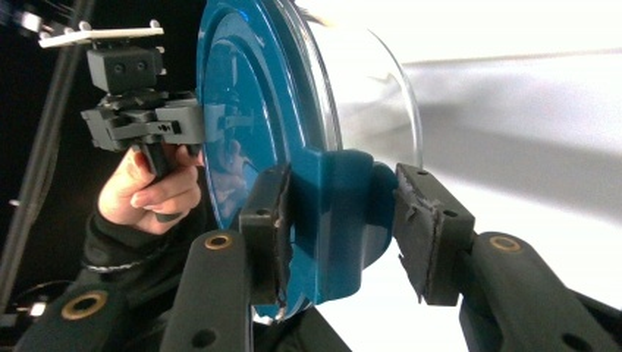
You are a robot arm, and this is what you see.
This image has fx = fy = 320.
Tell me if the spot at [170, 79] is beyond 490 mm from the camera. yes
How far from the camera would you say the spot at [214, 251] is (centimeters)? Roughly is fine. 7 cm
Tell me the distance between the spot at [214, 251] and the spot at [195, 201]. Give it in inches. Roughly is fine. 10 in
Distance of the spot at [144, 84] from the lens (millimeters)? 272 mm
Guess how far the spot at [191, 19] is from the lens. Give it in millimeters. 1025 mm
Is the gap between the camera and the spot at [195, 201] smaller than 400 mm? yes
